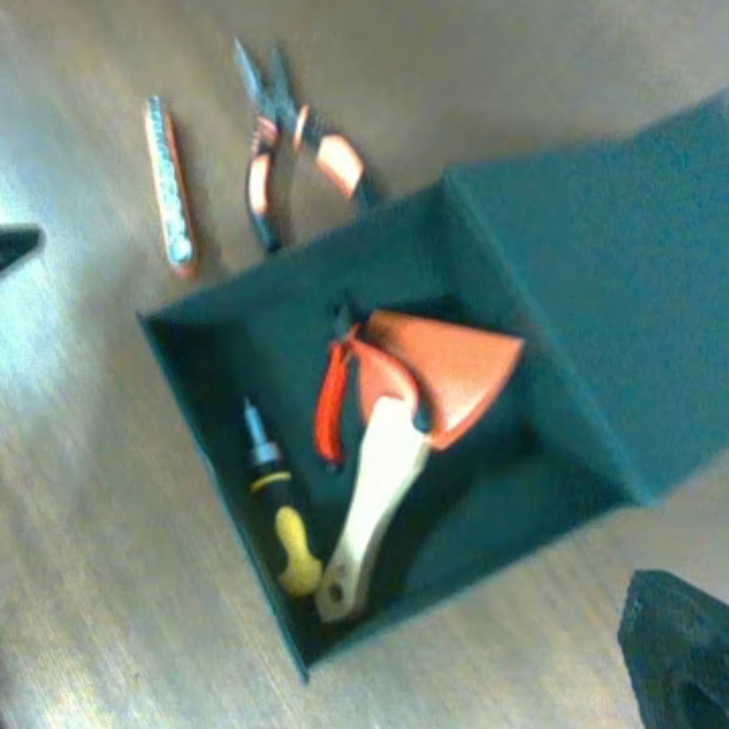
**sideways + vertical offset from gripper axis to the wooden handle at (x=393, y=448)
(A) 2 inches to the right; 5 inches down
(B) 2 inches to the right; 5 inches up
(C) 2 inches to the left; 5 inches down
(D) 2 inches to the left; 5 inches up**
(A)

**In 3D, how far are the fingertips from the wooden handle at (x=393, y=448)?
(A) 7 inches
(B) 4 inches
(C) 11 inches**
(C)

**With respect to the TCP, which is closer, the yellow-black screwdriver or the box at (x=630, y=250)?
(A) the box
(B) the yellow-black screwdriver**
(B)

